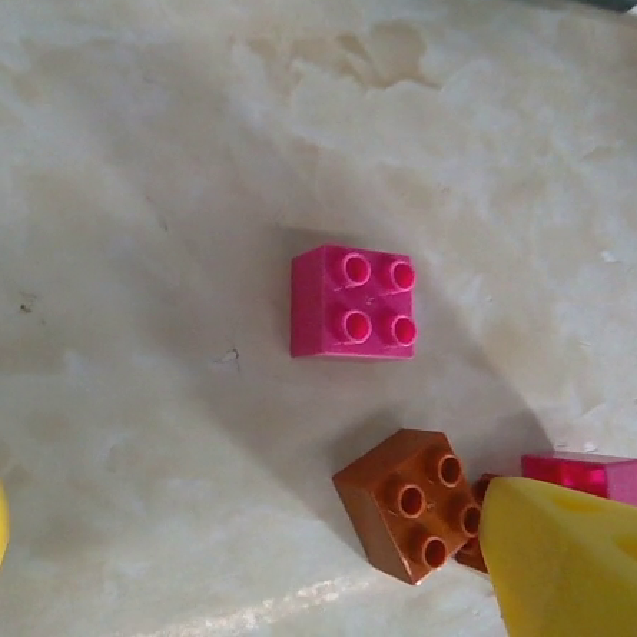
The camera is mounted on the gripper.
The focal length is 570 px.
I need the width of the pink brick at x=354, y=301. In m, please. 0.037 metres
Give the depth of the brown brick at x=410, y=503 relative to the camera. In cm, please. 15.5 centimetres
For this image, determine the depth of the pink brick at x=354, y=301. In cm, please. 16.1 centimetres
